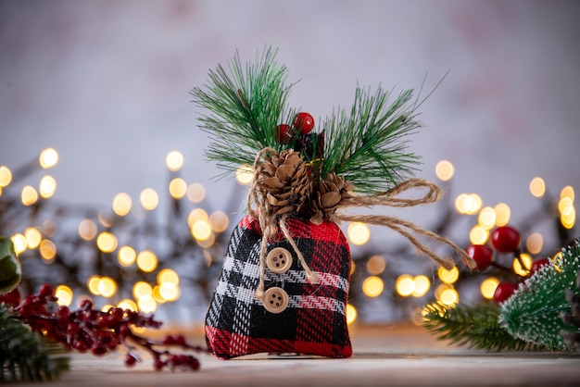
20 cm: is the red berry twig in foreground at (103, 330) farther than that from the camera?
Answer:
Yep
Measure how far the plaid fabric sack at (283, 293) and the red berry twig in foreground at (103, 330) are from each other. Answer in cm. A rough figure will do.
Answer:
Around 11 cm
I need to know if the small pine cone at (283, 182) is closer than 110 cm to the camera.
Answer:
Yep
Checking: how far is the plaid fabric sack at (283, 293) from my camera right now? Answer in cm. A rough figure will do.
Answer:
Around 51 cm
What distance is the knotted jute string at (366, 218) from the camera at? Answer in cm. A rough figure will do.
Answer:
Around 53 cm
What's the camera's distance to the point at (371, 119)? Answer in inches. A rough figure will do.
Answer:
Around 21 in
